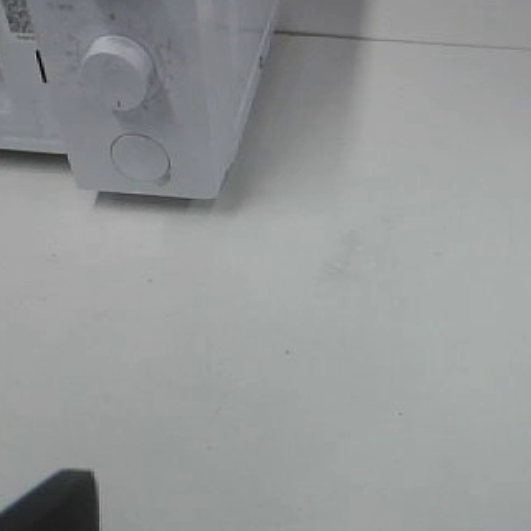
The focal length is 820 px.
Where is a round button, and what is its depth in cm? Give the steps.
Location: (116, 68)
Endpoints: (99, 102), (136, 43)
Apparent size = sqrt((136 - 99)**2 + (102 - 43)**2) = 70 px
Actual size ~ 3.9 cm
Depth = focal length * actual size / apparent size = 820 * 3.9 / 70 = 45.7 cm
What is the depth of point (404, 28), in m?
0.71
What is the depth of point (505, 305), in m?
0.50
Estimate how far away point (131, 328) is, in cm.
48.0
